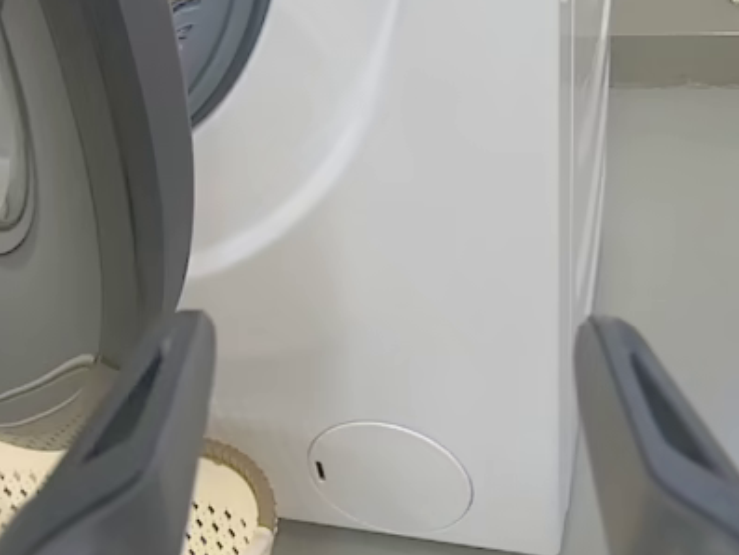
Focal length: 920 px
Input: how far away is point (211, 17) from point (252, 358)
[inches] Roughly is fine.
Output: Approximately 8 in
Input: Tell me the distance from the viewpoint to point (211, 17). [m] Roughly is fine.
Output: Approximately 0.42 m
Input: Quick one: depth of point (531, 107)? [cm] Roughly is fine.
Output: Approximately 40 cm
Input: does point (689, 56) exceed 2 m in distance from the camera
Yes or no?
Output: No
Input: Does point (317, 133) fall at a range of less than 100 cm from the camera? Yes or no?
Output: Yes
